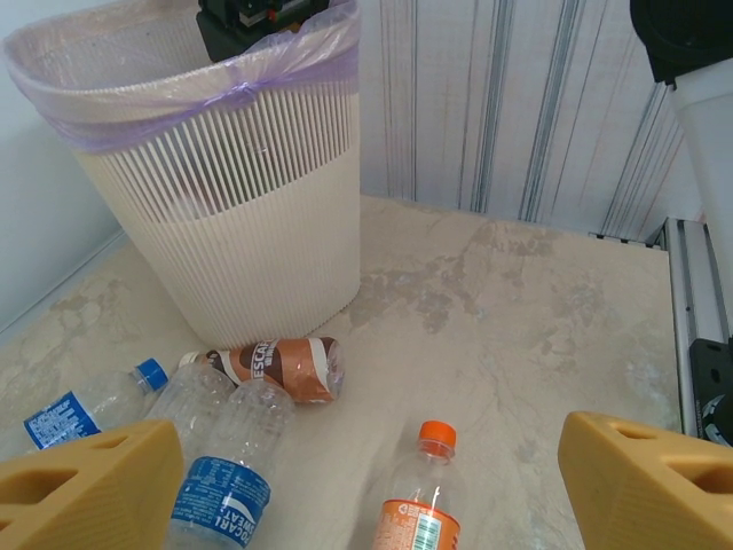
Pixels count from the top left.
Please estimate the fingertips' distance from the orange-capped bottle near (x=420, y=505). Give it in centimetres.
25.3 cm, roughly.
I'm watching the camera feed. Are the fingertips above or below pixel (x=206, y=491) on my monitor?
The fingertips appear above pixel (x=206, y=491) in the picture.
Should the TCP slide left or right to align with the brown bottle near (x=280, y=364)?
Easy: left.
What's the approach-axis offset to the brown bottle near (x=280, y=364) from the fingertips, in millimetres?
About 256 mm along the axis.
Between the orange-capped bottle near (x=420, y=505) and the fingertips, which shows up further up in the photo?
The fingertips are further up in the photo.
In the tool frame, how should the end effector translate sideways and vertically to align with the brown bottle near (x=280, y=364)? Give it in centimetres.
Go 7.7 cm left and 18.0 cm down.
